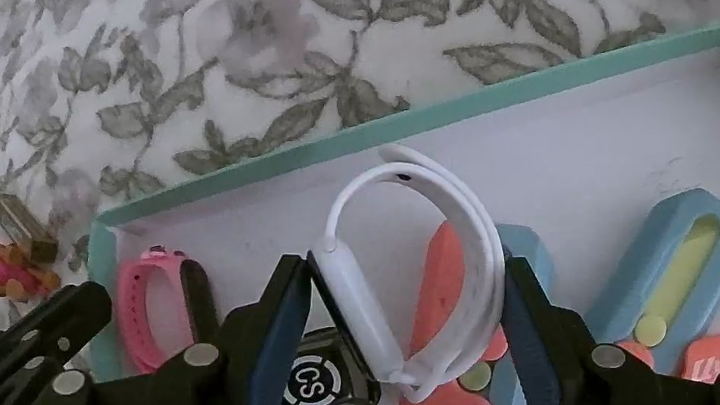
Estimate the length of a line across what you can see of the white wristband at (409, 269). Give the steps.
True size ≈ 4.3 cm
Edges: (338, 309), (493, 223)
Size in pixels = √((493 - 338)² + (309 - 223)²) = 177 px
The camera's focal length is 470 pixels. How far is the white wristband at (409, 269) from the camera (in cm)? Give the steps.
Distance from the camera = focal length · true size / size in pixels = 470 · 4.3 / 177 = 11.4 cm
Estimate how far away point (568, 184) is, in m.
0.16
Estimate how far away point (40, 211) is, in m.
0.23
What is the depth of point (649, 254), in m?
0.13
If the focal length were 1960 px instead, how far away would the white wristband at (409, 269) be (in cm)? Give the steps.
Distance from the camera = focal length · true size / size in pixels = 1960 · 4.3 / 177 = 47.6 cm
